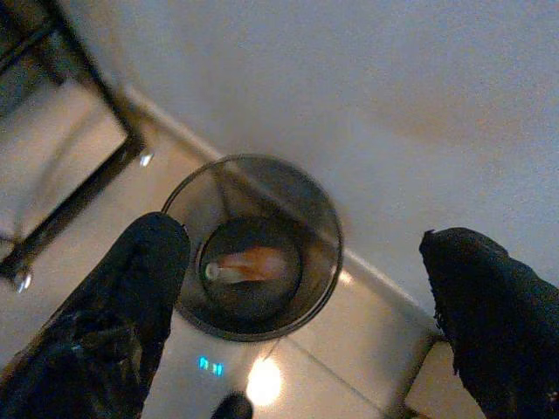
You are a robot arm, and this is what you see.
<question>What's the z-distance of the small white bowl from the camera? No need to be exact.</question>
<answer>can't see any small white bowl</answer>
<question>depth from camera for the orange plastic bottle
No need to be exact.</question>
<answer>670 millimeters</answer>
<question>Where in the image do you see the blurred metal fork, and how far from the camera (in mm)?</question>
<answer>not found</answer>
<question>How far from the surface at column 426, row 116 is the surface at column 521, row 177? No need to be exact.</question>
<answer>80 millimeters</answer>
